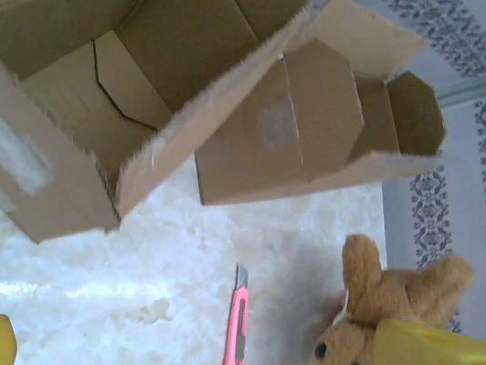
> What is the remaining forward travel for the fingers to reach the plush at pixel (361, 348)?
22.0 centimetres forward.
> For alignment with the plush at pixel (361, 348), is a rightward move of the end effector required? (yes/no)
yes
